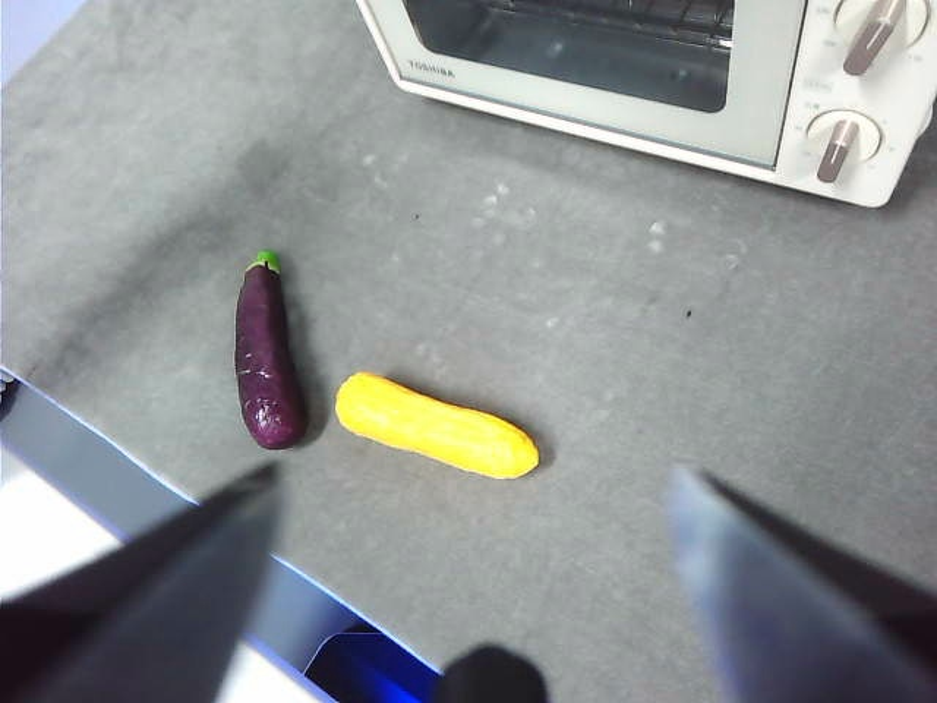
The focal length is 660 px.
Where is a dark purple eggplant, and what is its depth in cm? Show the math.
Position in the image: (268, 384)
Edge pixels: (234, 356), (287, 346)
Size in the image = sqrt((287 - 234)**2 + (356 - 346)**2) = 54 px
True size ~ 3.5 cm
Distance = focal length * true size / size in the image = 660 * 3.5 / 54 = 42.8 cm
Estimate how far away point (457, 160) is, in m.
0.523
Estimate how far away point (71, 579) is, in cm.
8.4
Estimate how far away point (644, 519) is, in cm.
37.2
